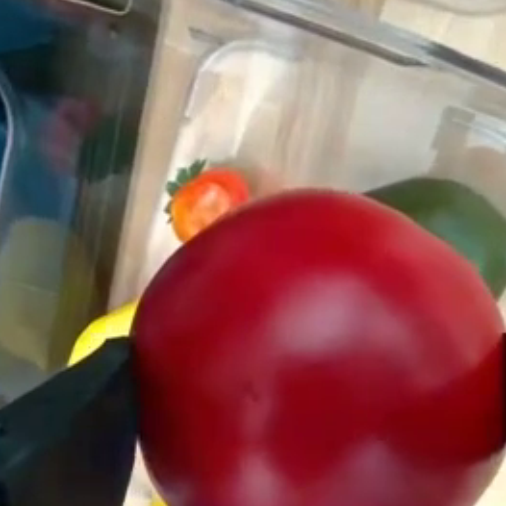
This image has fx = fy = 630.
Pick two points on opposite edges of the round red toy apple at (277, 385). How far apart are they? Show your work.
Physical size ≈ 5.6 cm
Opposite edges: (136, 389), (502, 381)
Size in pixels = √((502 - 136)² + (389 - 381)²) = 366 px
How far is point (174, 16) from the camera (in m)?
0.259
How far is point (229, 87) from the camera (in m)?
0.254
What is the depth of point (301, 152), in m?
0.246
